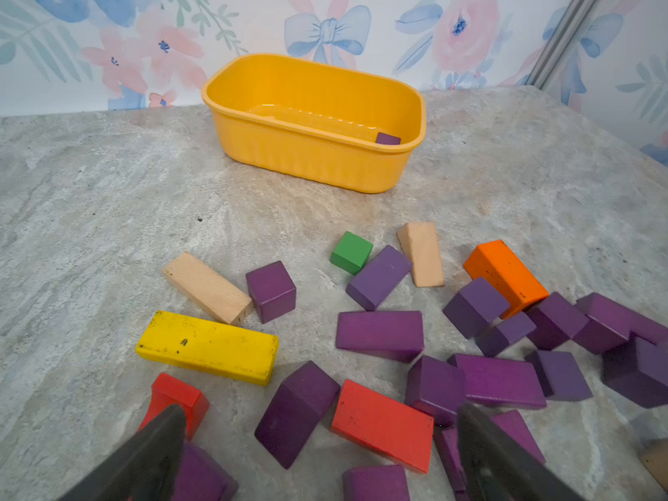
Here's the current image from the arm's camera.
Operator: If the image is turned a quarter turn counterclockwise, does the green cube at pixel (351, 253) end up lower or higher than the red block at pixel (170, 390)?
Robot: higher
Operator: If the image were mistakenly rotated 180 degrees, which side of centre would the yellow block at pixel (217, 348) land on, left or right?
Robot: right
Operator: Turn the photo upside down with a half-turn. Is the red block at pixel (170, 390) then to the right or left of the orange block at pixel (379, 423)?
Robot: right
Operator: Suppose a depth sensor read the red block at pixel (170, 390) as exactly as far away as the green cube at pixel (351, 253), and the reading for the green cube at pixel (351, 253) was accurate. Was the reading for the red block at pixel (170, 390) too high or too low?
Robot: too high
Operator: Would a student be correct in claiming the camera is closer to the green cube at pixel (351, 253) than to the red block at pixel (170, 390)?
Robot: no
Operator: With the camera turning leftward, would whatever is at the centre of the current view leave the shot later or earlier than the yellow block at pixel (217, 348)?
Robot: earlier
